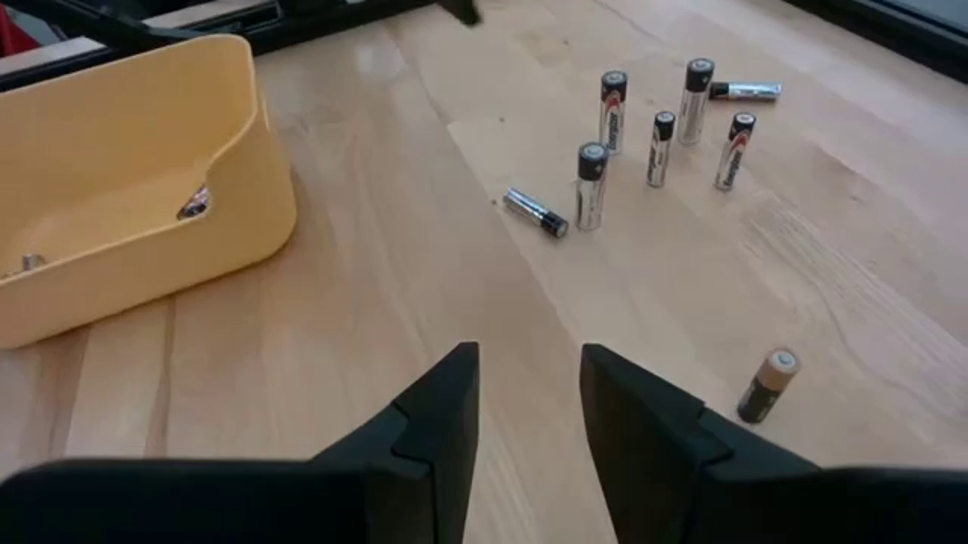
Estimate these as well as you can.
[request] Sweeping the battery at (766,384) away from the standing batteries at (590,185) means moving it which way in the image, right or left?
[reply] right
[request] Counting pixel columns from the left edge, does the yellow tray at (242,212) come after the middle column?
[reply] no
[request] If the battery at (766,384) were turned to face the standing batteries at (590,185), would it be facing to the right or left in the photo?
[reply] left
